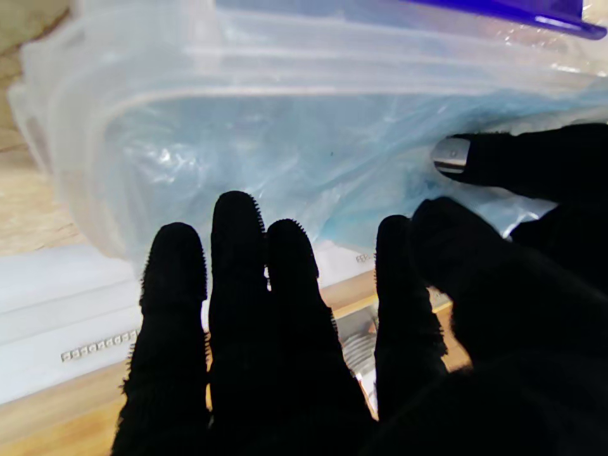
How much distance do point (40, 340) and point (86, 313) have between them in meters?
0.04

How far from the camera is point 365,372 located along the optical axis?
1.403 ft

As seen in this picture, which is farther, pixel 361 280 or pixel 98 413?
pixel 361 280

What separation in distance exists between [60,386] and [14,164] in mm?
246

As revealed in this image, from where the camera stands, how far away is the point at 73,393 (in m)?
0.33

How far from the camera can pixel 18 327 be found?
326mm

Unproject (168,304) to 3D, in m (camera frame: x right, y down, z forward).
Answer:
(-0.037, 0.021, 0.096)

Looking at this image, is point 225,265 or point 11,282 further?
point 11,282

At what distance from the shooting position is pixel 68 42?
0.12m

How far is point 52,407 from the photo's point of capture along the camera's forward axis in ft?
1.06

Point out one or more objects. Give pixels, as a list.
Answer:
- film (292, 145)

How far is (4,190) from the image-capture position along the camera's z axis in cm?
20.5

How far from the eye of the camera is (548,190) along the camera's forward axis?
0.12 metres

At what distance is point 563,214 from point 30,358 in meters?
0.42

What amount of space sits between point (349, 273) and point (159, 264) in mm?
401

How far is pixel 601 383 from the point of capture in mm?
49

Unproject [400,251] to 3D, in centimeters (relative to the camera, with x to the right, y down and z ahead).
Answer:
(3.5, 0.8, 12.2)

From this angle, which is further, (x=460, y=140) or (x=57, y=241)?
(x=57, y=241)
